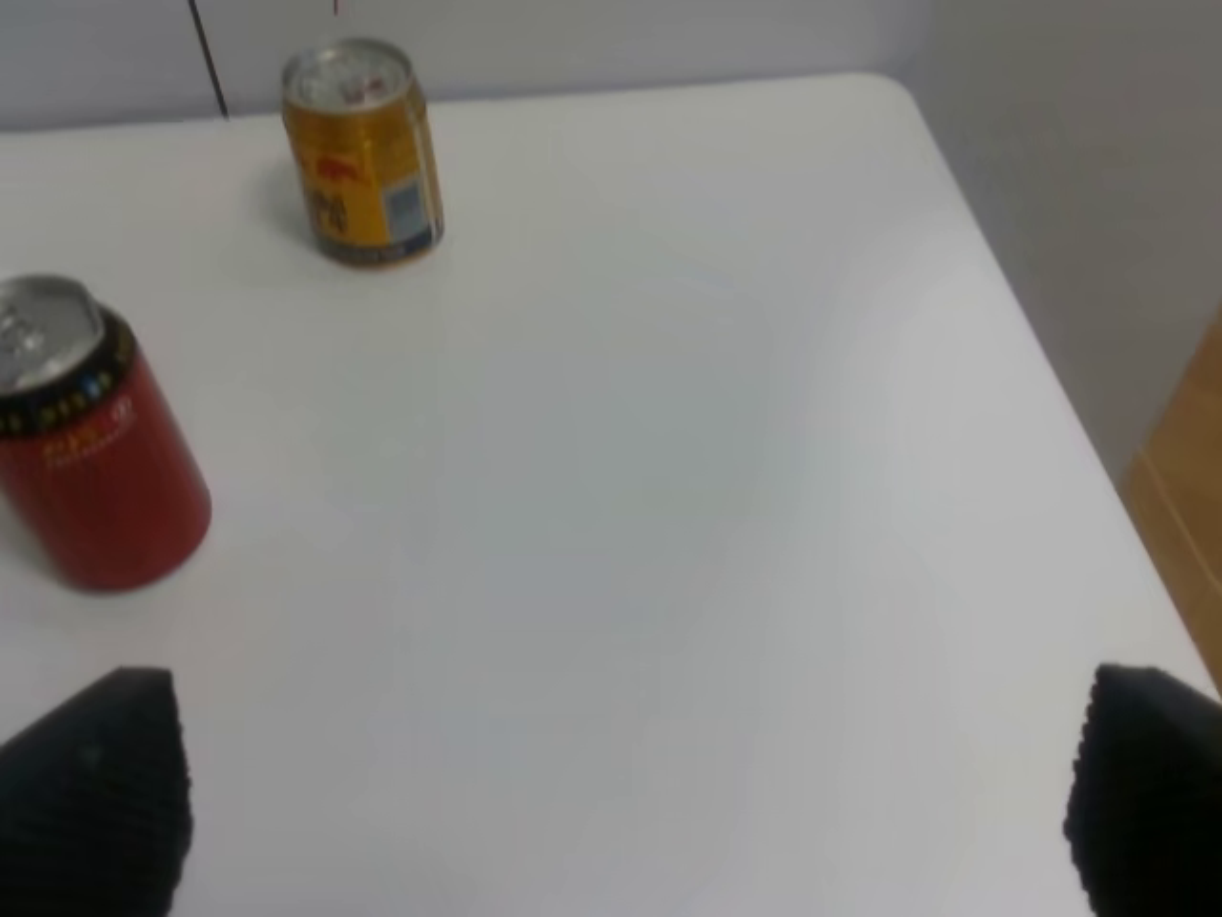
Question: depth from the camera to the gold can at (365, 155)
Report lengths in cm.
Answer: 51.7

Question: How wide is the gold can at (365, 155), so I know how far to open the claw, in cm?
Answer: 6.2

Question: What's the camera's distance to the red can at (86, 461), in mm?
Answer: 391

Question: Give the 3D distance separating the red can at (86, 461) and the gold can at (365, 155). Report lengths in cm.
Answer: 19.6

